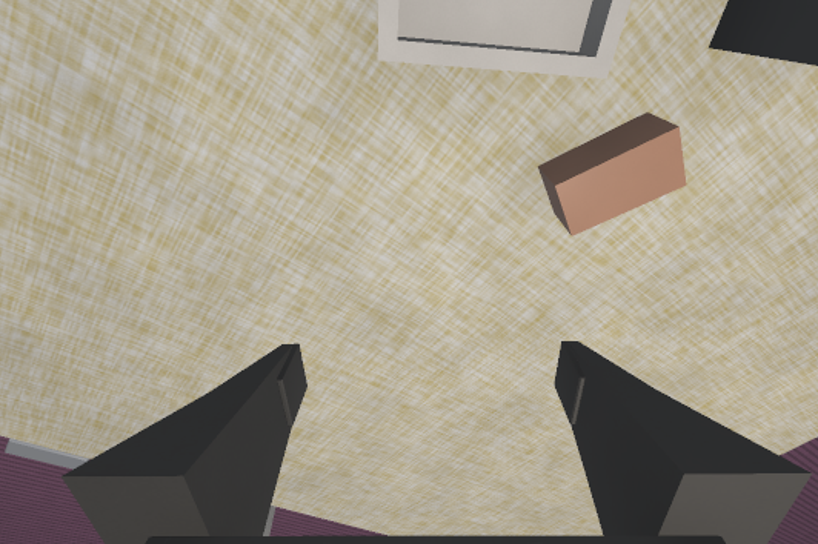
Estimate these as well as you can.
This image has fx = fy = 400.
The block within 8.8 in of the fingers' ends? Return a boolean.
true

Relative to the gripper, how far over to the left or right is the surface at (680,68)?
right by 4.9 in

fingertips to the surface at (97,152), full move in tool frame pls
left by 6.6 in, then up by 1.7 in, then forward by 4.3 in

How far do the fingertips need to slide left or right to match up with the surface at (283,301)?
left by 3.8 in

